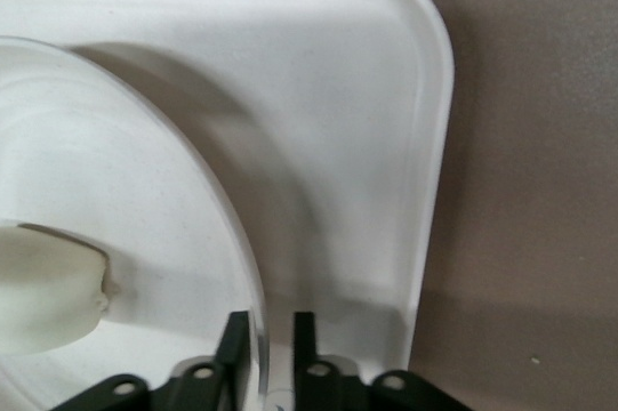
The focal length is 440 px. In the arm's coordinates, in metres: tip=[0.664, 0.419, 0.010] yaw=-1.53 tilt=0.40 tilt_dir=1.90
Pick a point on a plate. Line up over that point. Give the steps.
Plate: at (43, 139)
Spot straight below the gripper: (270, 336)
Offset right in the image: about -0.103 m
Offset up in the image: about 0.069 m
Image right, in the arm's axes = (cos(yaw), sin(yaw)) = (cos(-1.53), sin(-1.53)) = (0.041, -0.999)
Image up, in the arm's axes = (-sin(yaw), cos(yaw)) = (0.999, 0.041)
Move = offset right * image right + offset up * image up = -0.103 * (0.041, -0.999) + 0.069 * (0.999, 0.041) = (0.065, 0.106) m
New position = tip + move = (0.664, 0.419) + (0.065, 0.106) = (0.729, 0.525) m
Length of the move = sqrt(0.065^2 + 0.106^2) = 0.124 m
Lined up to begin with (within 0.02 m)? 0.124 >= 0.02, so no
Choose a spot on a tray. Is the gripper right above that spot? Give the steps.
Tray: at (301, 67)
Spot straight below the gripper: (270, 336)
Offset right in the image: about 0.012 m
Offset up in the image: about 0.097 m
Image right, in the arm's axes = (cos(yaw), sin(yaw)) = (cos(-1.53), sin(-1.53)) = (0.041, -0.999)
Image up, in the arm's axes = (-sin(yaw), cos(yaw)) = (0.999, 0.041)
Move = offset right * image right + offset up * image up = 0.012 * (0.041, -0.999) + 0.097 * (0.999, 0.041) = (0.097, -0.008) m
New position = tip + move = (0.664, 0.419) + (0.097, -0.008) = (0.761, 0.411) m
Length of the move = sqrt(0.097^2 + (-0.008)^2) = 0.097 m
Lined up (within 0.02 m)? 0.097 >= 0.02, so no
